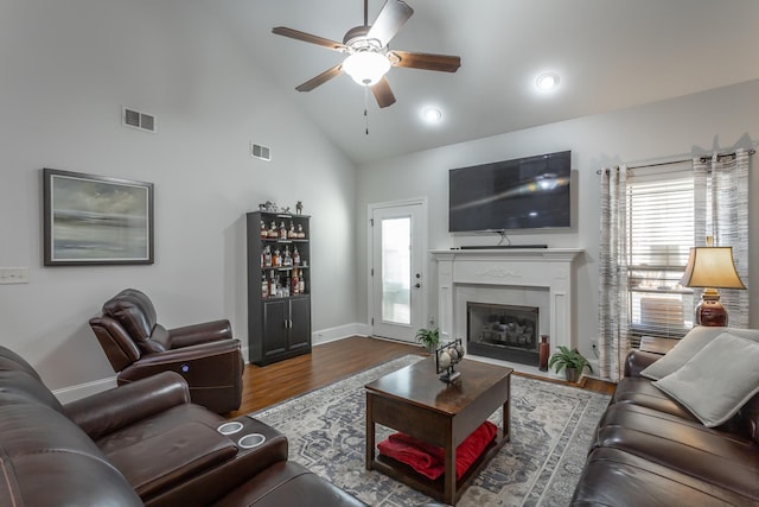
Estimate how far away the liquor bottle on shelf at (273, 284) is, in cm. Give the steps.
Edge pixels: (272, 269), (273, 296)
Real size ~ 34.8 cm
Size in pixels = sqrt((273 - 272)**2 + (296 - 269)**2) = 27 px
Focal length ~ 360 px
Distance = focal length * real size / size in pixels = 360 * 34.8 / 27 = 464.0 cm
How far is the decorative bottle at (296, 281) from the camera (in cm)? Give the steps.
Edge pixels: (296, 268), (295, 294)
Real size ~ 36.2 cm
Size in pixels = sqrt((296 - 295)**2 + (294 - 268)**2) = 26 px
Distance = focal length * real size / size in pixels = 360 * 36.2 / 26 = 501.2 cm
